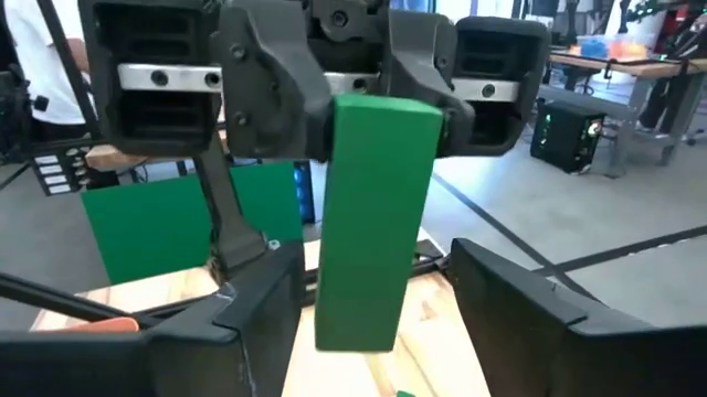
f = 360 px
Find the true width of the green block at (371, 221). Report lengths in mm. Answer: Roughly 24 millimeters.
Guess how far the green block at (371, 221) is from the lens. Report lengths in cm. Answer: I'd estimate 9.2 centimeters.
